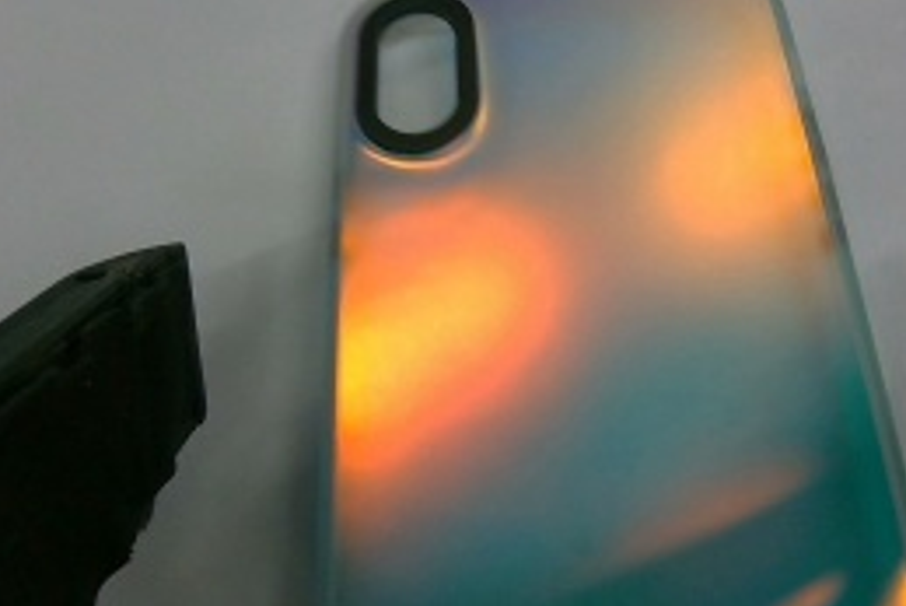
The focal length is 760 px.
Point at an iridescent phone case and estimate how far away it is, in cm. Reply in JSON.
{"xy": [620, 502], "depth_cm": 8.6}
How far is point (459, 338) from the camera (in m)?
0.095
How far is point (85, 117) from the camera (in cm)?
13.2
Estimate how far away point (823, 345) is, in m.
0.108
